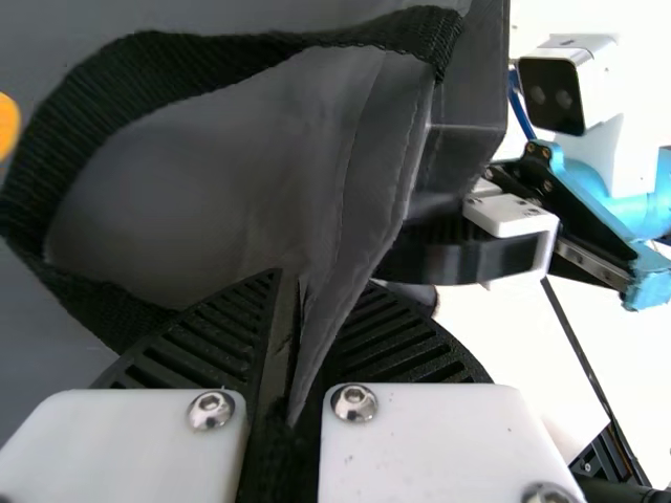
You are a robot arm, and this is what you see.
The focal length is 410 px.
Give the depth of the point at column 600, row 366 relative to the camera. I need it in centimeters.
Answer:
53.1 centimeters
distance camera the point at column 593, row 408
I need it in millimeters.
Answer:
503 millimeters
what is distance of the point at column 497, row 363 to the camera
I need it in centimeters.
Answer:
44.8 centimeters
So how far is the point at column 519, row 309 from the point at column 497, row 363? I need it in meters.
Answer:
0.078 meters
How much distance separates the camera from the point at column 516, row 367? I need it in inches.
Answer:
18.1 inches
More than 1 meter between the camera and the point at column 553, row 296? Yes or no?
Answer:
no
